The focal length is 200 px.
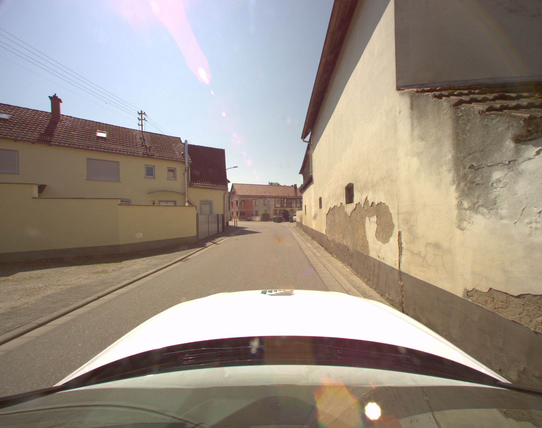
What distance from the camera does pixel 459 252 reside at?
6.40 ft

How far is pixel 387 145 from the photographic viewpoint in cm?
308

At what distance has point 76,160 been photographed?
12.7 meters

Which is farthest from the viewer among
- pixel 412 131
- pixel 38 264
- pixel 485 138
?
pixel 38 264

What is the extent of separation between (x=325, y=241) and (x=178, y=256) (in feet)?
19.1

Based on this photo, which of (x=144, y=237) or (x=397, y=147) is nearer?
(x=397, y=147)

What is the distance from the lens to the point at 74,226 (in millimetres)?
8025

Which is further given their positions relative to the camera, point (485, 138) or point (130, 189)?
point (130, 189)

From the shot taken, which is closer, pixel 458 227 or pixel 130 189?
pixel 458 227

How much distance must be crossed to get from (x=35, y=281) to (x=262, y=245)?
7197mm

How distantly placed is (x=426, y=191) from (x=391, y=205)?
731mm

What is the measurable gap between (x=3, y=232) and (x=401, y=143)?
1235 cm

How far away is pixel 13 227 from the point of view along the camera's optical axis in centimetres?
734

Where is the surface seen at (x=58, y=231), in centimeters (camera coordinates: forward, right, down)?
(784, -834, 71)

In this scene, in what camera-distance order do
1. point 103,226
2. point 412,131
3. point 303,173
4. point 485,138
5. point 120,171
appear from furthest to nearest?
point 303,173 > point 120,171 > point 103,226 > point 412,131 > point 485,138

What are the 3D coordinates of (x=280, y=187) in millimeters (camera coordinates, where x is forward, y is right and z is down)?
(64718, 1875, -8108)

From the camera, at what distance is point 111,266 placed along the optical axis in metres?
6.49

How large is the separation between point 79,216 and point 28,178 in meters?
7.26

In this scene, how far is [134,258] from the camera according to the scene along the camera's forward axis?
25.9ft

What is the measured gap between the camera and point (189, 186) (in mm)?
16388

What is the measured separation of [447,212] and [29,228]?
12124 mm

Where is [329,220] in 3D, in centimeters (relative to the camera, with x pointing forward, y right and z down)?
(720, 194, 26)

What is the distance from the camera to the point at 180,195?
16305 millimetres
